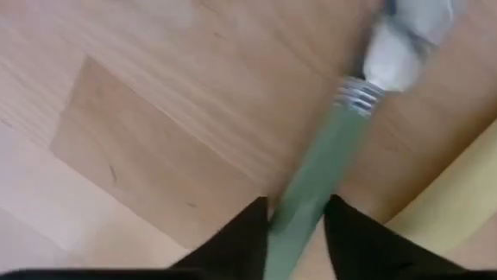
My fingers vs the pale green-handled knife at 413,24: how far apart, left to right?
right 0.8 inches
